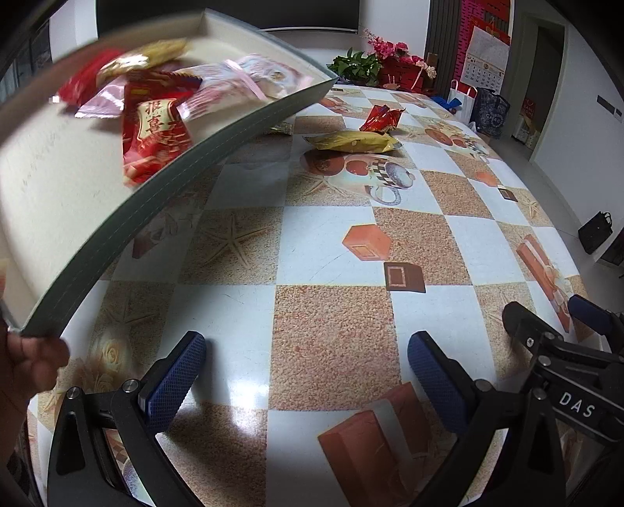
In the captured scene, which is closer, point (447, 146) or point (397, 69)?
point (447, 146)

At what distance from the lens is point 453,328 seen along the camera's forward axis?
111 millimetres

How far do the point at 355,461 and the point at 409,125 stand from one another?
1.208ft

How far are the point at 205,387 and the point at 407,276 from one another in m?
0.124

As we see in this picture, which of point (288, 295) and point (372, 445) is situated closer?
point (372, 445)

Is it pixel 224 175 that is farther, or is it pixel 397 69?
pixel 397 69

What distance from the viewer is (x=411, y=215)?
162mm

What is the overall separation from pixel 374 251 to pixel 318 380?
0.082 meters

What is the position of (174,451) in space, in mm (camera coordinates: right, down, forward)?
(-62, 87, 74)

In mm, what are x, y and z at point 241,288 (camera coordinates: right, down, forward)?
(-35, 12, 127)

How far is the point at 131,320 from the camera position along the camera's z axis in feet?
0.368

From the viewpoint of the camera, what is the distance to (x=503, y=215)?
0.168 meters

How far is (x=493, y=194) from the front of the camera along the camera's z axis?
0.613ft

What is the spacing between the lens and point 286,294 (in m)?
0.125

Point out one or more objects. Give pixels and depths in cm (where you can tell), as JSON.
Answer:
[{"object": "grey snack box", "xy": [163, 172]}, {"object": "table", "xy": [332, 332], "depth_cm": 11.3}]

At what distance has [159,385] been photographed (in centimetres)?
6.5

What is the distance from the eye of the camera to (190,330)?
11.2 cm
